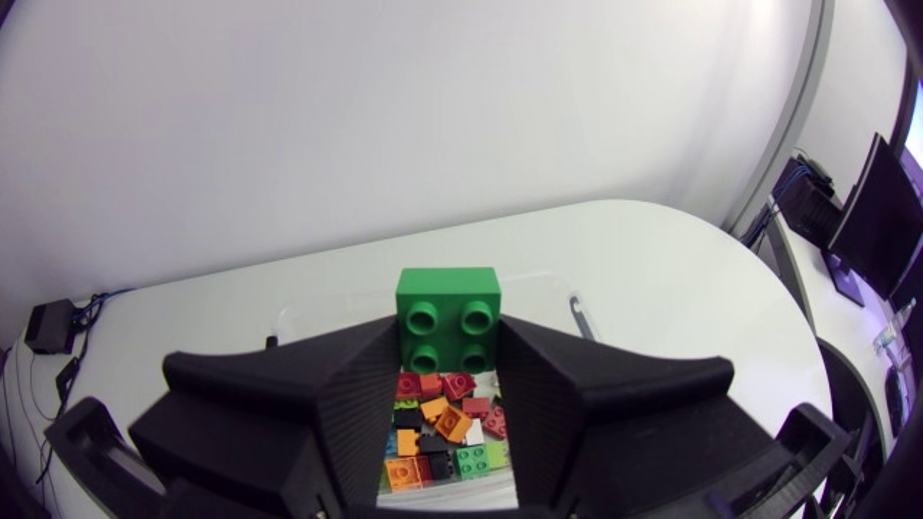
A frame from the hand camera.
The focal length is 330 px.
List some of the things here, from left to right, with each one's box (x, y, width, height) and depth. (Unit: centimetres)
clear plastic box: [273, 272, 328, 238]; 30.1 cm
orange toy brick: [385, 457, 38, 35]; 27.1 cm
red toy brick: [395, 372, 26, 27]; 34.8 cm
orange toy brick: [397, 428, 21, 29]; 30.3 cm
orange toy brick: [420, 396, 29, 28]; 33.5 cm
orange toy brick: [420, 373, 23, 26]; 34.2 cm
orange toy brick: [436, 407, 37, 36]; 32.2 cm
red toy brick: [443, 373, 33, 28]; 34.9 cm
red toy brick: [462, 398, 28, 22]; 34.1 cm
red toy brick: [482, 407, 24, 31]; 33.0 cm

